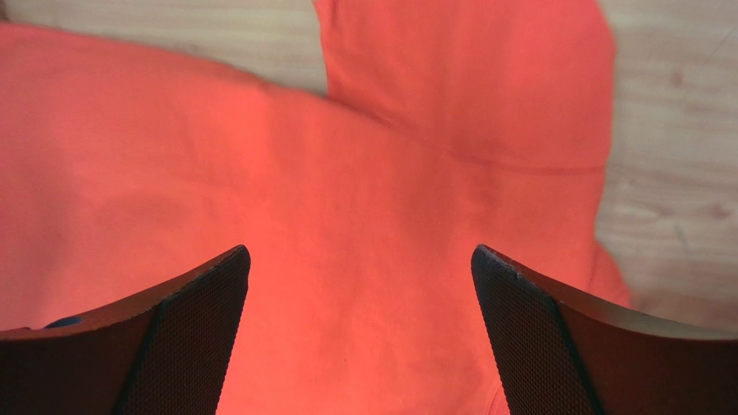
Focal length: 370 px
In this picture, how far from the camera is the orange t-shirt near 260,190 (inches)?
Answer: The camera is 11.2 in from the orange t-shirt near 260,190.
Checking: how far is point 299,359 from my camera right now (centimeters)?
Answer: Point 299,359 sits about 29.9 cm away.
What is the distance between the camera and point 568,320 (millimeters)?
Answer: About 79 mm from the camera.
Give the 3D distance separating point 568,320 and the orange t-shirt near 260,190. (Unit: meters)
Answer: Close to 0.242 m.
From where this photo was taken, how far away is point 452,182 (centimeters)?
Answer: 25.2 cm or so.
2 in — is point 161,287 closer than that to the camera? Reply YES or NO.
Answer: NO.
